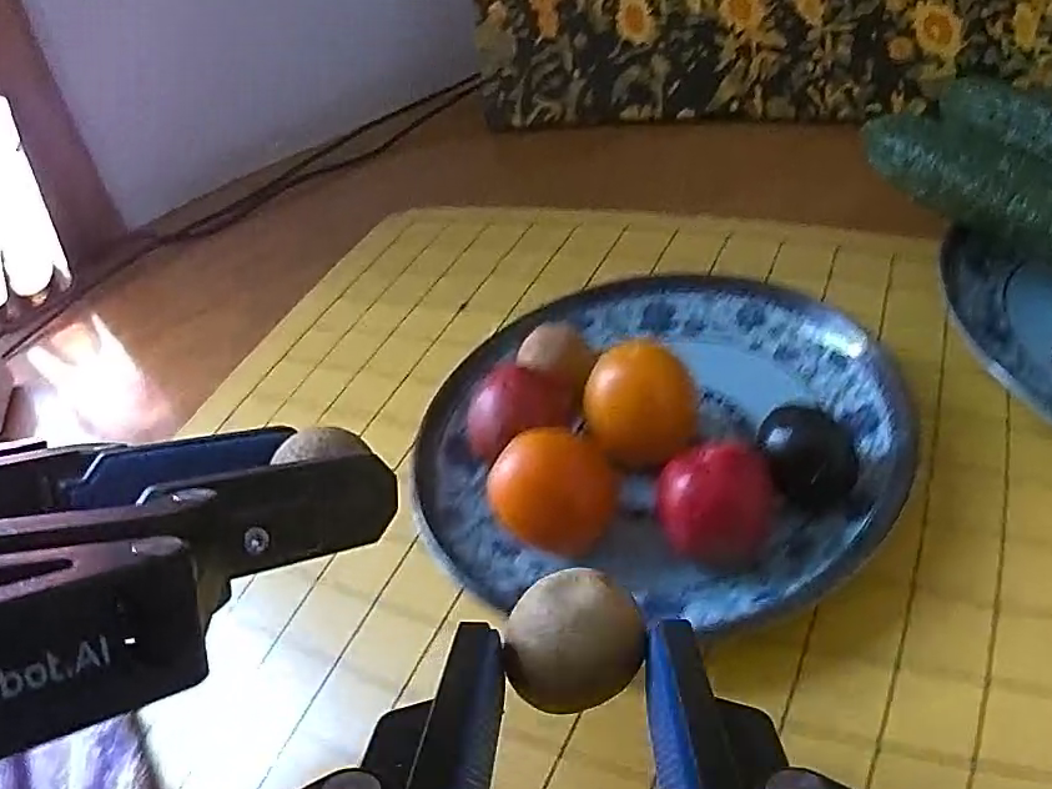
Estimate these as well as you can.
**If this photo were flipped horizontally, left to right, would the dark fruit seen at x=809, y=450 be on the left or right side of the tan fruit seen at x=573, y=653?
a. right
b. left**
b

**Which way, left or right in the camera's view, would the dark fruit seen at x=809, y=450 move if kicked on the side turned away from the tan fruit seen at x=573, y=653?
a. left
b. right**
a

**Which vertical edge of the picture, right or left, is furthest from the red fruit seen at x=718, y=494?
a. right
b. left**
b

